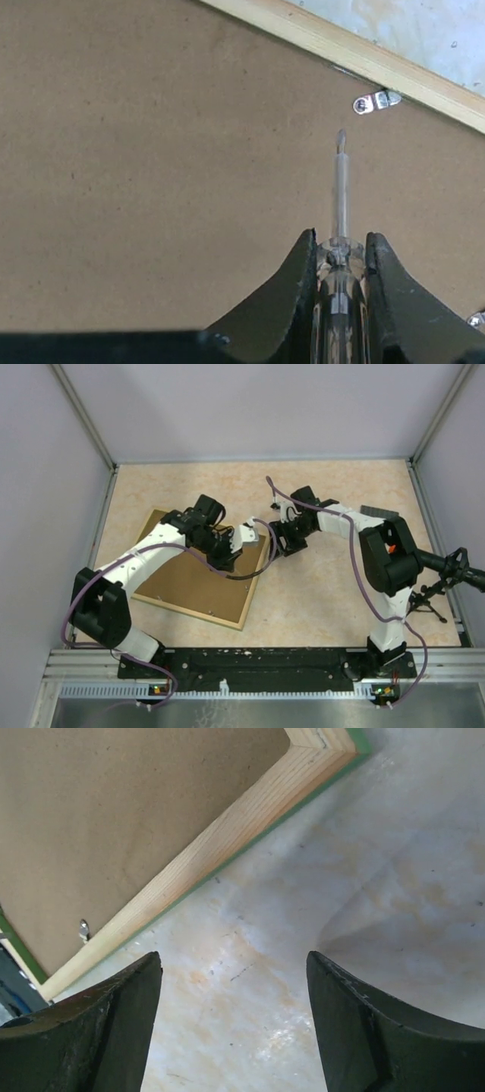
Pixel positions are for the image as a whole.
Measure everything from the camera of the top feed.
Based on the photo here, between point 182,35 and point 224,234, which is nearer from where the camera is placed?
point 182,35

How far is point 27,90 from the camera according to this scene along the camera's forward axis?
9.65 inches

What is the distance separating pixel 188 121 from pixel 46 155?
66 mm

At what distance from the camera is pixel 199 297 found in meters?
0.262

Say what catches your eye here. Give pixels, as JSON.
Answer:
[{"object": "thin screwdriver", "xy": [340, 175]}]

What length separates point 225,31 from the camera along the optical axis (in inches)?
9.10

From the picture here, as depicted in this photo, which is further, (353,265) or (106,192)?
(106,192)

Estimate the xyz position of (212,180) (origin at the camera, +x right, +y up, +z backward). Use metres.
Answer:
(-0.013, 0.001, -0.248)

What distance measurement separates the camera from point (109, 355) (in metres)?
0.036

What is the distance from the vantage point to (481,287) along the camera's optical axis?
0.250 metres

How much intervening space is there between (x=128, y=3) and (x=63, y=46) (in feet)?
0.113

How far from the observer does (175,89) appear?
23.9 cm

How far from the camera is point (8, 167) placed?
0.254 metres

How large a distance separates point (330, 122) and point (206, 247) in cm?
8.6

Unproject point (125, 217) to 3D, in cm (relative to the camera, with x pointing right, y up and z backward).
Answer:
(-5.4, -1.7, -25.5)

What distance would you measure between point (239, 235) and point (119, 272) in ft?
0.200

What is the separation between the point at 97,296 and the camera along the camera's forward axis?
0.873 feet
